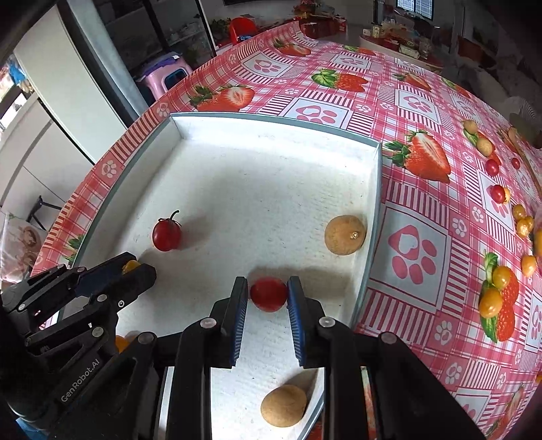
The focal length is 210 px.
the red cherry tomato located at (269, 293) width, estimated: 21 millimetres
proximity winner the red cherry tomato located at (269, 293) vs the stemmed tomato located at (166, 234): The red cherry tomato
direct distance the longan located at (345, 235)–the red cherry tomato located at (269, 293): 55 millimetres
